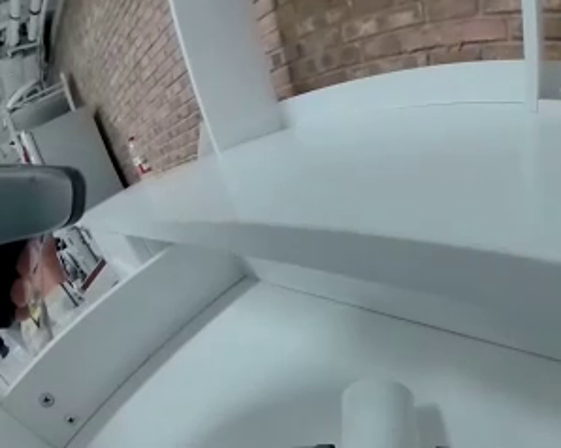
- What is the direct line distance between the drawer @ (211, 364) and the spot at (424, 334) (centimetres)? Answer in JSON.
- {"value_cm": 18.5}
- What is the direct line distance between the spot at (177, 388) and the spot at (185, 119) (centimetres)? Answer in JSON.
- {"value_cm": 148.5}
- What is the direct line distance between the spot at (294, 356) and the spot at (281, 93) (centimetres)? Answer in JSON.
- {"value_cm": 95.2}
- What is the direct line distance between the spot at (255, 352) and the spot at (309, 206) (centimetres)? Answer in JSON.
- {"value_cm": 17.5}
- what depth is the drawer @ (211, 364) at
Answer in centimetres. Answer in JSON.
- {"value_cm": 24.2}
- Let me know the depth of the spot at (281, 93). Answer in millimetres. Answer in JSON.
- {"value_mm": 998}
